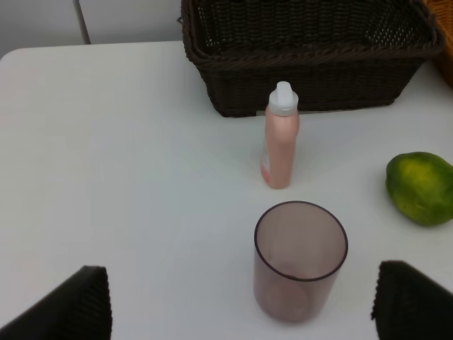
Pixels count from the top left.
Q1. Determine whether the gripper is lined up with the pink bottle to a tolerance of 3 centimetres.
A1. no

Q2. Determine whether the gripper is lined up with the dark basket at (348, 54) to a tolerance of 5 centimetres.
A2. no

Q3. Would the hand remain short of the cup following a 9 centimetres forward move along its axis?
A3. yes

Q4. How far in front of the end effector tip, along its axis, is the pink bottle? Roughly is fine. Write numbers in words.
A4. twenty-nine centimetres

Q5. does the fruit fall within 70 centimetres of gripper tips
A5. yes

